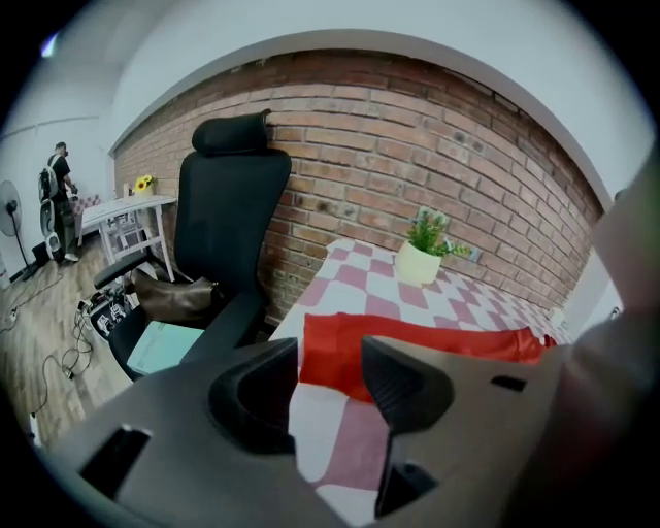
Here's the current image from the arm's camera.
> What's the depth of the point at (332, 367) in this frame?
approximately 5.6 in
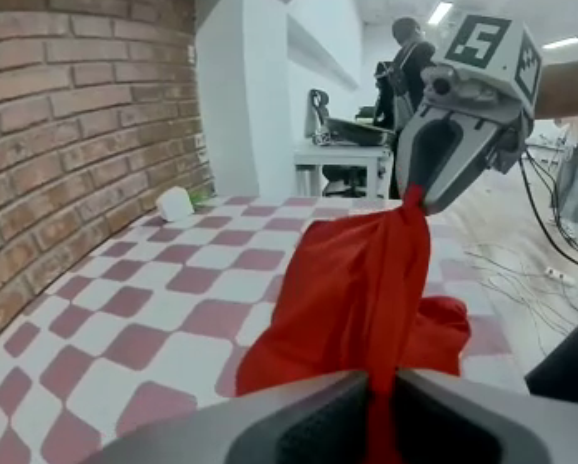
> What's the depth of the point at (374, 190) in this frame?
approximately 53.6 in
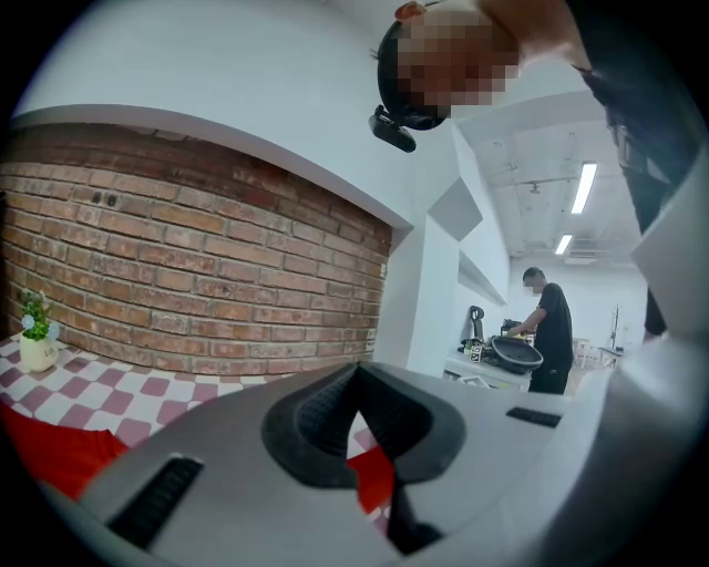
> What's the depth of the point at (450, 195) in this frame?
approximately 24.7 in
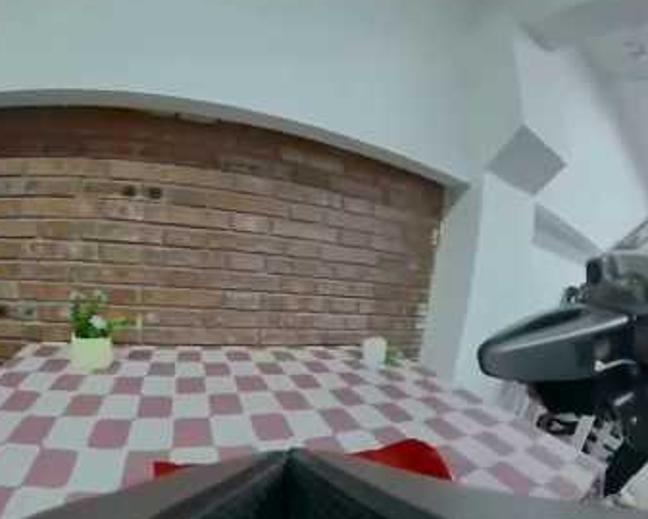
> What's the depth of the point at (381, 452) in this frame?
approximately 14.8 in
